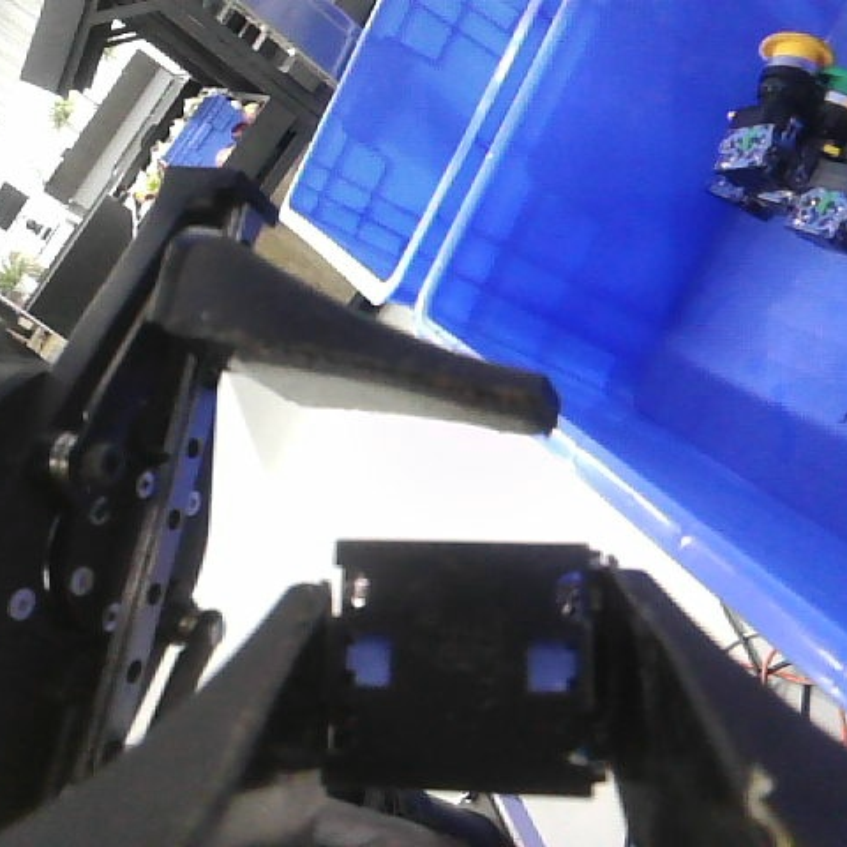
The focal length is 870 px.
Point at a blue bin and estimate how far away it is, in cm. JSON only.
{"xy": [796, 410], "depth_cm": 45.1}
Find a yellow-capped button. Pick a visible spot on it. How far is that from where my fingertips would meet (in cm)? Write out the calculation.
Where the fingertips would meet: at (474, 641), depth: about 11.7 cm
Yellow-capped button: at (803, 44), depth: about 45.8 cm
Forward = object depth - fingertip depth = 45.8 - 11.7 = 34.1 cm
Right of the fingertips: about 18.1 cm
Down from the fingertips: about -21.9 cm
Total distance = sqrt(forward^2 + right^2 + down^2) = sqrt(34.1^2 + 18.1^2 + (-21.9)^2) = 44.4 cm
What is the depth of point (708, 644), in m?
0.09
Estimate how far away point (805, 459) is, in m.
0.43
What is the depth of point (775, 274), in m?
0.50
